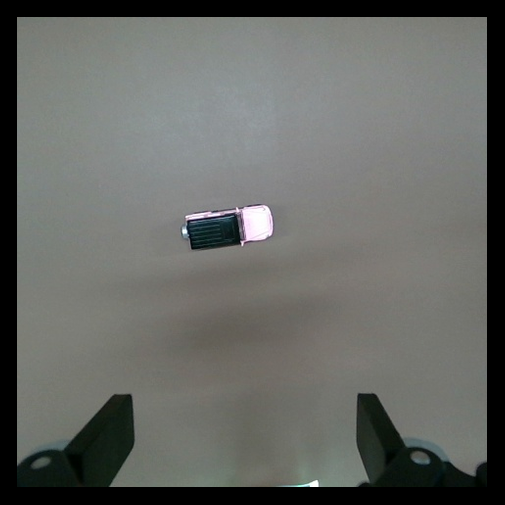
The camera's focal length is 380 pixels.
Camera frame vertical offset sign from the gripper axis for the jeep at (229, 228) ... Up
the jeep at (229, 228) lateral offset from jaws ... Left 1.9 inches
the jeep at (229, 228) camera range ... 21.3 inches
